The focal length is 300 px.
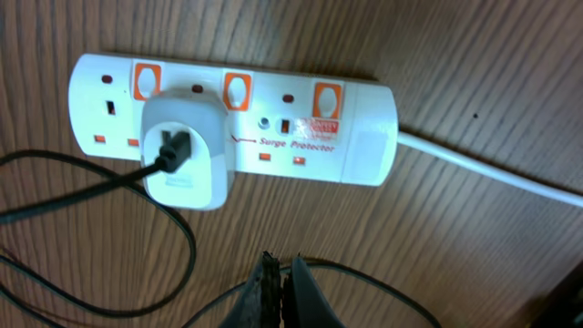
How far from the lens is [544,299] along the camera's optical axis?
0.28 metres

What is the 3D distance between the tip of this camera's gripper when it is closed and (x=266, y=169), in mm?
109

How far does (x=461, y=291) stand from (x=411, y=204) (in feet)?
0.37

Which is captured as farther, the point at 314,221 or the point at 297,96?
the point at 314,221

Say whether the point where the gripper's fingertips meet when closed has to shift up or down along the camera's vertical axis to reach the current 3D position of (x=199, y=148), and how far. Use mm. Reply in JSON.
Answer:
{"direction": "up", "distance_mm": 43}

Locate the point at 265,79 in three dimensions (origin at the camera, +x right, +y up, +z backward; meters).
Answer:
(-0.014, 0.050, -0.178)

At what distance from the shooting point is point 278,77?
17.8 centimetres

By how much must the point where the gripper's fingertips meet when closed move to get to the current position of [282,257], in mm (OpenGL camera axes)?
(-5, -49, -169)

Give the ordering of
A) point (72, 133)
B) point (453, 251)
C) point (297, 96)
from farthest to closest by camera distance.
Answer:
point (453, 251)
point (72, 133)
point (297, 96)

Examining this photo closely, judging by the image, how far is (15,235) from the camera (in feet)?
0.86

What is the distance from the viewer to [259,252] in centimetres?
26.2

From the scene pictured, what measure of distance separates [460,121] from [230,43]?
16.6 centimetres

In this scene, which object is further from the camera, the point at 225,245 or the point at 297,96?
the point at 225,245

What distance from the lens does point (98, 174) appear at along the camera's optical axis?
23.4 cm

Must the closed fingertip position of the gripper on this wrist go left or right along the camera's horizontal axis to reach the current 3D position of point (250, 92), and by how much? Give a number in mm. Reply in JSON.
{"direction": "left", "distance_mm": 23}

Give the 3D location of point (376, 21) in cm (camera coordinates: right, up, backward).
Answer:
(5.4, 8.7, -18.2)

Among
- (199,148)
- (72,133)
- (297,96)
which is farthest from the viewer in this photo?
(72,133)

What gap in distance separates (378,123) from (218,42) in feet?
0.37

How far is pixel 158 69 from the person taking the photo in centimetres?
17.8

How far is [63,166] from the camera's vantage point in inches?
9.14

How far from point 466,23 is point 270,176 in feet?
0.54

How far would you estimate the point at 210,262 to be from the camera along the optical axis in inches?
10.55

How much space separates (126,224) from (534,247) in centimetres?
35.0

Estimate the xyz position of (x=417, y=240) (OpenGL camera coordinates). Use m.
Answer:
(0.110, -0.067, -0.252)

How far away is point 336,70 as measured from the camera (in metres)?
0.19

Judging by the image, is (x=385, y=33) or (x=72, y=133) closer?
(x=385, y=33)

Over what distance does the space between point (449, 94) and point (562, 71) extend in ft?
0.23
